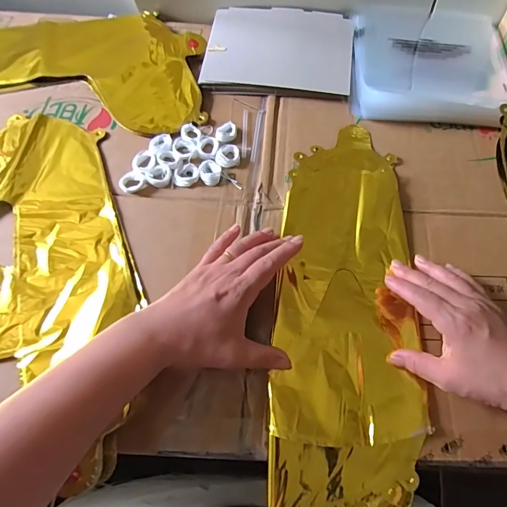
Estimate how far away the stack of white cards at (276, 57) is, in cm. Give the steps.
Endpoints: (207, 45), (352, 55)
Actual span: about 21.1 cm
Span in pixels = sqrt((352 - 207)^2 + (55 - 45)^2) = 145 px
Focal length: about 380 px
Depth = focal length * actual span / span in pixels = 380 * 21.1 / 145 = 55.3 cm
